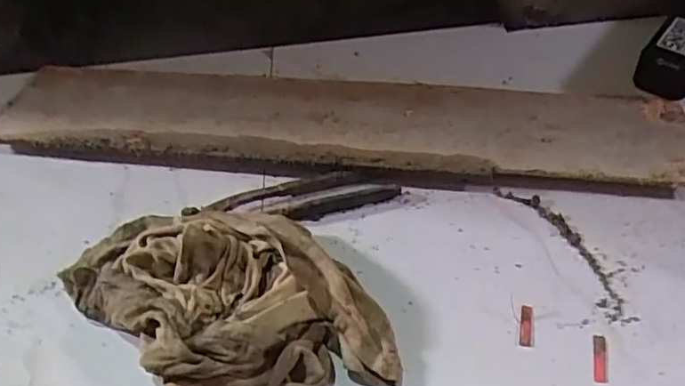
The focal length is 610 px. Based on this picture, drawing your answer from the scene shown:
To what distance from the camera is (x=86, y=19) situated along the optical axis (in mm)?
931

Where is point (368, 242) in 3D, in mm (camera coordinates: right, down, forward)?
(27, 50, 610)

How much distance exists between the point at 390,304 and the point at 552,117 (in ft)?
0.938

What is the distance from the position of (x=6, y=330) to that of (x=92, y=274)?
94 mm

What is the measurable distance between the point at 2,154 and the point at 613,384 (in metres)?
0.710

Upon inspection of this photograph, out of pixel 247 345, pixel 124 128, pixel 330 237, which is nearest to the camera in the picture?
pixel 247 345

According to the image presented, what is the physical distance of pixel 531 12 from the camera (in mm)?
788

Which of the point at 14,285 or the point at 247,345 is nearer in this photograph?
the point at 247,345

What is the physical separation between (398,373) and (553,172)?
10.30 inches

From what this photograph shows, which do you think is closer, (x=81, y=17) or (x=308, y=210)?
(x=308, y=210)

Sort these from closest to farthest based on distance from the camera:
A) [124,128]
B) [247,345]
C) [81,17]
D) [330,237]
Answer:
[247,345] < [330,237] < [124,128] < [81,17]

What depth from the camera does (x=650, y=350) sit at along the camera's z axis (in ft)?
1.658

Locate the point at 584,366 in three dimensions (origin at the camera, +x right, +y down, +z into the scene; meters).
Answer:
(0.205, 0.147, 0.504)

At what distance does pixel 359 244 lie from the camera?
2.001 feet

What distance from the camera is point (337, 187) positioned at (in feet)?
2.150

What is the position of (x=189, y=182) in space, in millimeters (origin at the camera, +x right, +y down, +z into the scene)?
(-175, -12, 705)

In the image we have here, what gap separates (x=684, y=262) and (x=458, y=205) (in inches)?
8.62

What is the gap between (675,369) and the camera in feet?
1.616

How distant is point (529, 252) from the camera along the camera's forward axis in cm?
58.1

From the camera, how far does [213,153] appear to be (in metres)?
0.697

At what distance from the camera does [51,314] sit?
0.605 m

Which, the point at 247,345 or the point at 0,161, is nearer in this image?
the point at 247,345

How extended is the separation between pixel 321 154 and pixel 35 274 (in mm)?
317
